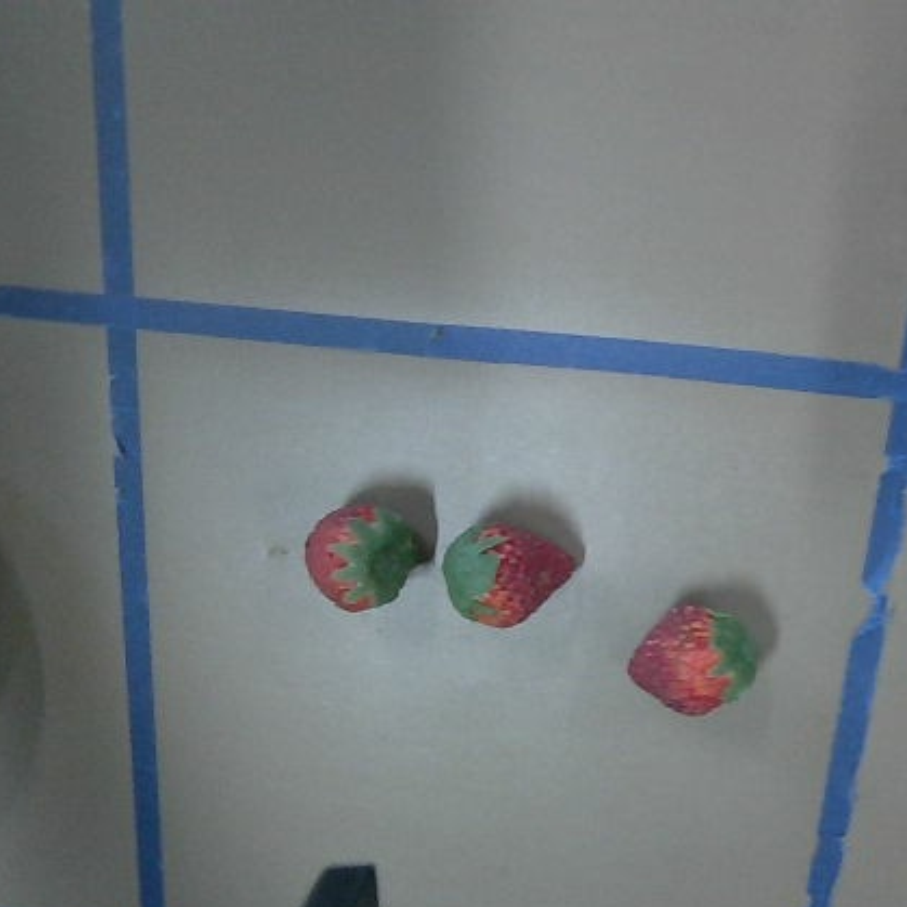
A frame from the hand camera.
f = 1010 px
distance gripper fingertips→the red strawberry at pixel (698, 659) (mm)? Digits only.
125
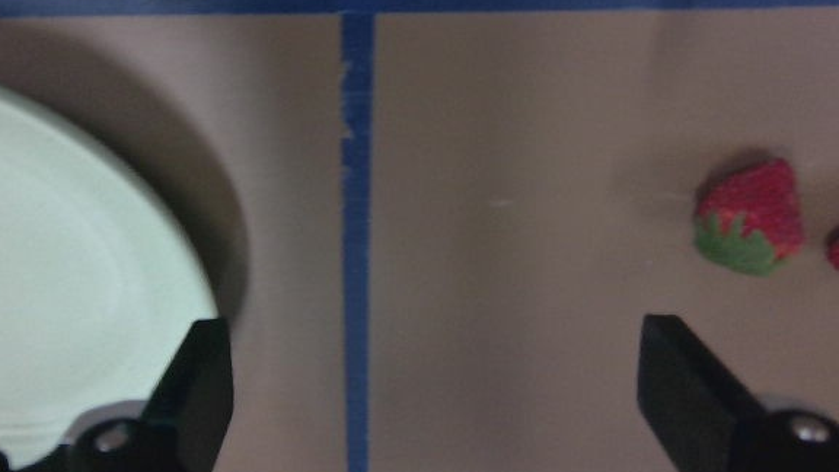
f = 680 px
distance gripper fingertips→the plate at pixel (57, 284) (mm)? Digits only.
149
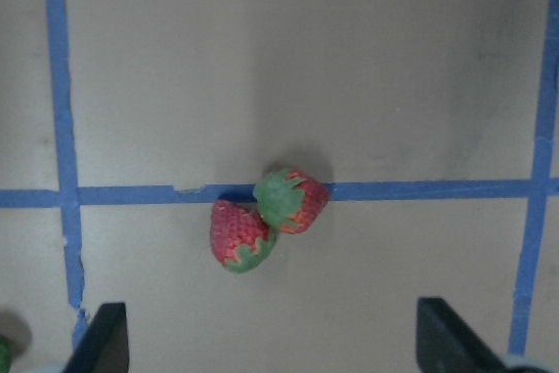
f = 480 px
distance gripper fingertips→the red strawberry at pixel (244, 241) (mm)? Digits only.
61
